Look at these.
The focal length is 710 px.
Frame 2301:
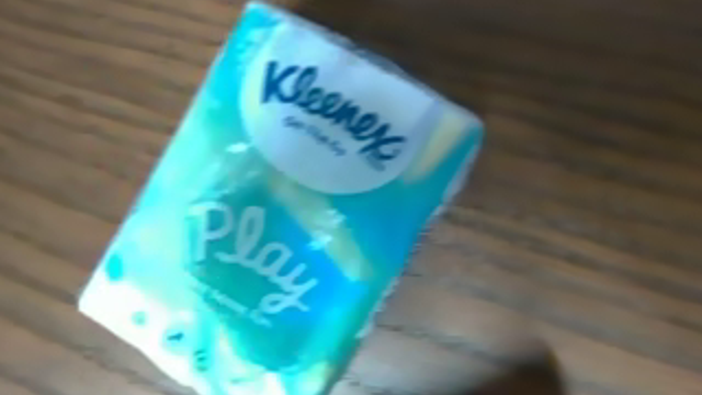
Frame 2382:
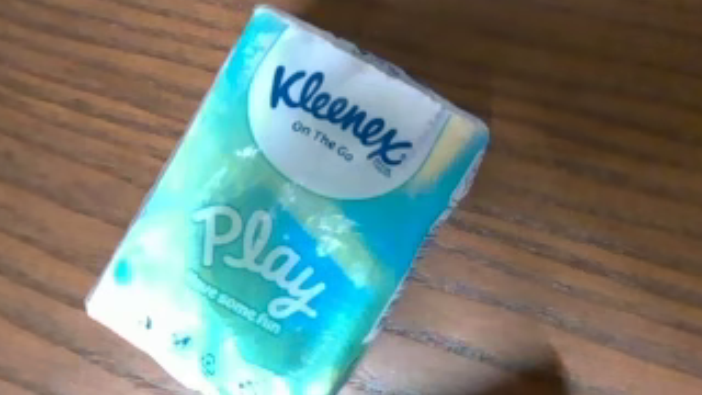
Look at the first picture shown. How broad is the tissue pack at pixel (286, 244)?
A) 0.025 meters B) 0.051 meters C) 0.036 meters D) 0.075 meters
B

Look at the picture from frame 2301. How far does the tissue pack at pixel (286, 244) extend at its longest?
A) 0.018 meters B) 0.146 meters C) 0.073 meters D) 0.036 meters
C

